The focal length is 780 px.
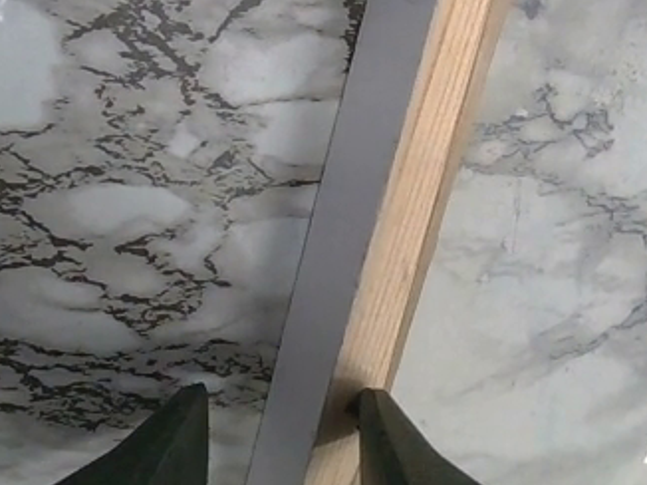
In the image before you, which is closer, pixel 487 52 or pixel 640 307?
pixel 487 52

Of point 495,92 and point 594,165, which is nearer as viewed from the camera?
point 495,92

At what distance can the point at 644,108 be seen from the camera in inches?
7.36

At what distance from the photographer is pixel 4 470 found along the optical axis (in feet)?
0.457

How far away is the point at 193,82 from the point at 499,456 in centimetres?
13.5

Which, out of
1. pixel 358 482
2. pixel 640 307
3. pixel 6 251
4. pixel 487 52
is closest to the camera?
pixel 6 251

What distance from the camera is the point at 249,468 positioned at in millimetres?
167

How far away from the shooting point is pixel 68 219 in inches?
5.10

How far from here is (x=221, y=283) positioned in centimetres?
14.8

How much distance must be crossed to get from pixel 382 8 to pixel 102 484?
0.304 ft

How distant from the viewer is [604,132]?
183 millimetres

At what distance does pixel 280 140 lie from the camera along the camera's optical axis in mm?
143

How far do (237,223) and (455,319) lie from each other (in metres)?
0.063

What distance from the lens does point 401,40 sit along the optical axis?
13.9 centimetres

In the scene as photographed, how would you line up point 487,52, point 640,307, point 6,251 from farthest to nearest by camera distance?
point 640,307
point 487,52
point 6,251

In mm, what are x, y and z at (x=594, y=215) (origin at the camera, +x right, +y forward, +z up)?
(66, 192, 6)

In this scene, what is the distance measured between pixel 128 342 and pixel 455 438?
0.311 ft

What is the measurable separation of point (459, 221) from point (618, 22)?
55 millimetres

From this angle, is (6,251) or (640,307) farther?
(640,307)

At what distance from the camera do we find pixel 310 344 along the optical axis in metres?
0.155

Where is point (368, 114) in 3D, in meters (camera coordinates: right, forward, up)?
(0.008, 0.144, 0.023)

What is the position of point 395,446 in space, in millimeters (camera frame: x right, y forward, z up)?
(10, 109, -29)

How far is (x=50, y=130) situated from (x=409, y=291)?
0.243 ft
